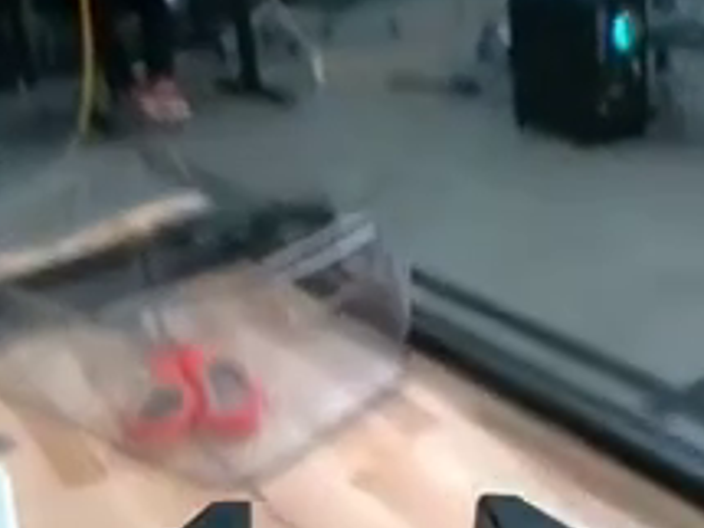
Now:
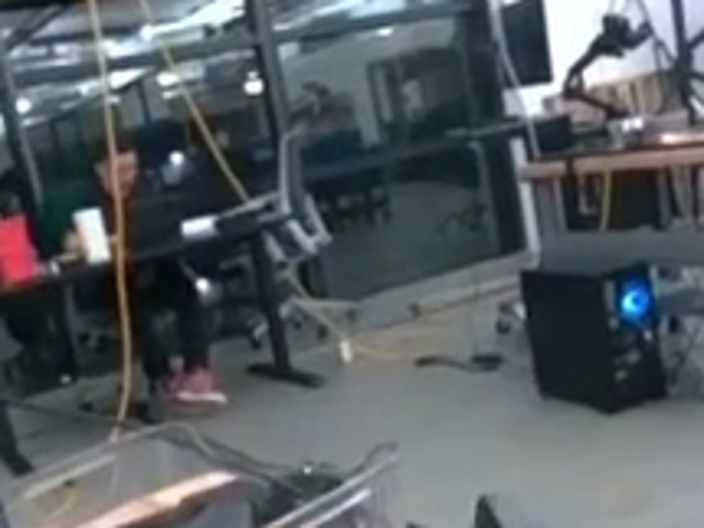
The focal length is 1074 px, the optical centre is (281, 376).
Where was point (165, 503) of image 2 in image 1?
[136, 226]
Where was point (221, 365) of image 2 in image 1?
[186, 76]
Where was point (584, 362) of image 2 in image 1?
[567, 94]
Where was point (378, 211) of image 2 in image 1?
out of view
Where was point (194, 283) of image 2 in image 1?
out of view
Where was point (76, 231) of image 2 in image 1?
out of view
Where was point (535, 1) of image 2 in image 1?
out of view
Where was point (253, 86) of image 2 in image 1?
out of view
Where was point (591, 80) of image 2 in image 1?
out of view
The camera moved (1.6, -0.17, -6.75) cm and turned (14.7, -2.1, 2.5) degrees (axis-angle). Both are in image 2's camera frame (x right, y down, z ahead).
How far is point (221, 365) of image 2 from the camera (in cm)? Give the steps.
In image 1: (186, 76)
Lens distortion: small
Corrected for the turn = (186, 76) rotated by (-14.7, 2.1, -2.5) degrees = (222, 363)
Shift in y = 363 − 365 = -2 px, too small to triangulate
Depth ≈ 502.0 cm
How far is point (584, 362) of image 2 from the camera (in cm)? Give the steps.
In image 1: (567, 94)
Lens distortion: small
Corrected for the turn = (567, 94) rotated by (-14.7, 2.1, -2.5) degrees = (593, 362)
Shift in x = 593 − 584 = 9 px, too small to triangulate
Depth ≈ 353.8 cm
